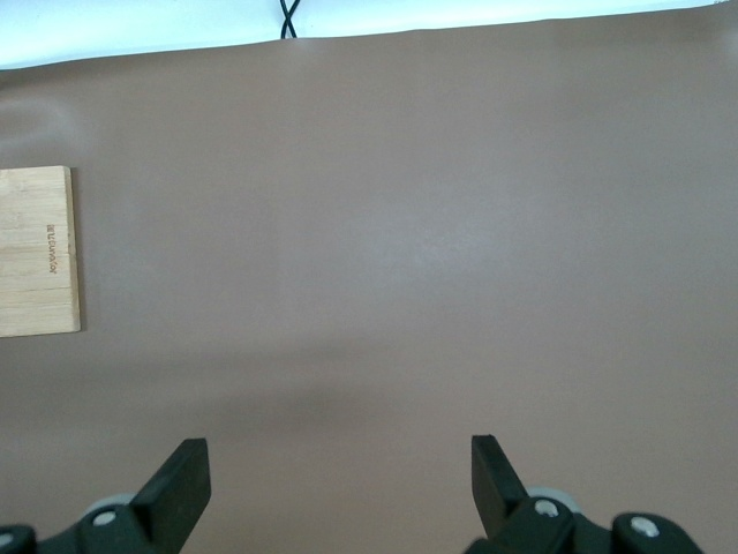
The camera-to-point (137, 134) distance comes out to 25 inches.
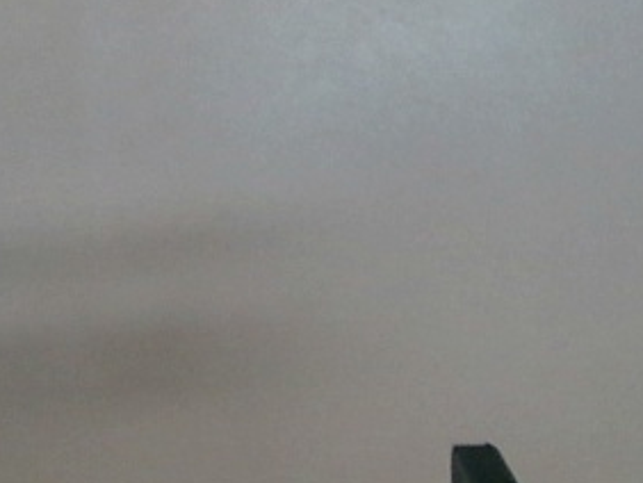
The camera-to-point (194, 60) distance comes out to 24 inches.
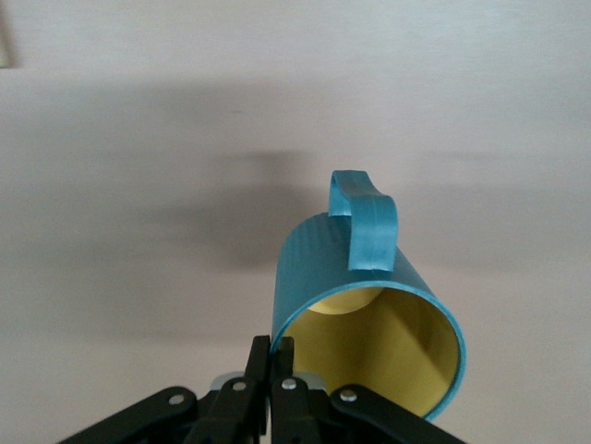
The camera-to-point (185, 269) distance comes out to 14 inches.
